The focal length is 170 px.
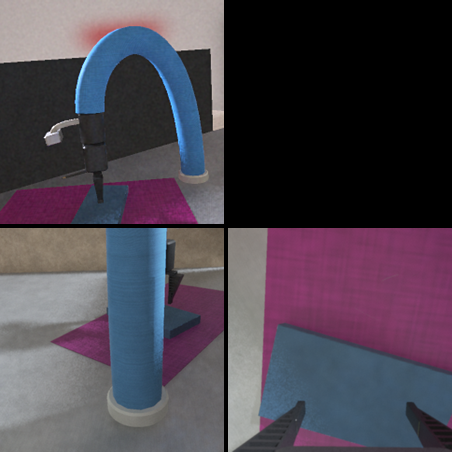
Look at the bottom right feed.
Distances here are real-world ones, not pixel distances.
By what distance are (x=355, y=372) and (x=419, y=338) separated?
0.274ft

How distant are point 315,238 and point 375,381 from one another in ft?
0.538

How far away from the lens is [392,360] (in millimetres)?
179

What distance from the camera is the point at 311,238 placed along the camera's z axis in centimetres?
18.3

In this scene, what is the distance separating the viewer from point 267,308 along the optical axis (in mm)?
199

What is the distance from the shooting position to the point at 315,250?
18.4 centimetres

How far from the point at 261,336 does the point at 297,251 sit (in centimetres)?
10.4

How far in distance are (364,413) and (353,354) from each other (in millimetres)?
69

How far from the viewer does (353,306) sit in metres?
0.192

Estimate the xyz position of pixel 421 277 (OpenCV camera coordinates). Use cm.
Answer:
(8.8, -6.6, 18.3)

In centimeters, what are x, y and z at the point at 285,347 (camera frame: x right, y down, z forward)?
(-5.8, 0.8, 18.4)

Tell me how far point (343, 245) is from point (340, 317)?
75 mm

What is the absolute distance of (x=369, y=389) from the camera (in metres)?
0.187

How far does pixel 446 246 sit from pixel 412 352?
11.6 centimetres

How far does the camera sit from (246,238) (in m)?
0.188

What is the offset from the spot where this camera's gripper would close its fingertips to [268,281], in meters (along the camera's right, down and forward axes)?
(-0.094, -0.129, 0.031)

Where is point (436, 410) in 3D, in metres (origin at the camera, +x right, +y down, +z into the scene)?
(0.106, 0.078, 0.186)

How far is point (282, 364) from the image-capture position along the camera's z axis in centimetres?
18.8

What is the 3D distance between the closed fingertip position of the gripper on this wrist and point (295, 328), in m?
0.100

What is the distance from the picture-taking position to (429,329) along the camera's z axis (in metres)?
0.192
